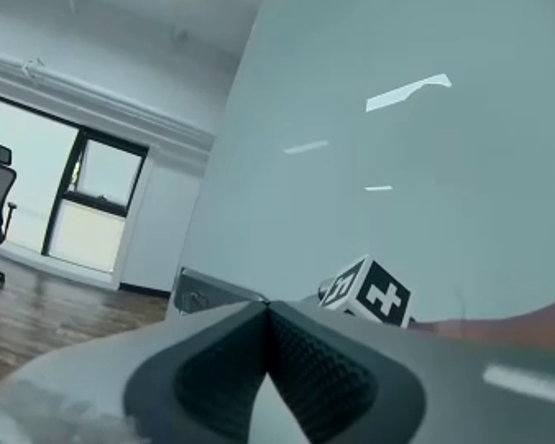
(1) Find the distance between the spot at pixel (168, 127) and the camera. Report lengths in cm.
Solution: 235.5 centimetres.
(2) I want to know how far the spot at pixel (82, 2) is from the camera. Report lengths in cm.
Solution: 168.0 centimetres.
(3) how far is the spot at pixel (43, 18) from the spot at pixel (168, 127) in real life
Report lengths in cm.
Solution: 209.3 centimetres.
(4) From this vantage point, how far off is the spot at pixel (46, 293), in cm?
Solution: 169.5 centimetres.
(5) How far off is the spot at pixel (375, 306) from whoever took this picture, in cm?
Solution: 18.5 centimetres.
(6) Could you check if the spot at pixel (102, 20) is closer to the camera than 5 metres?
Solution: Yes.
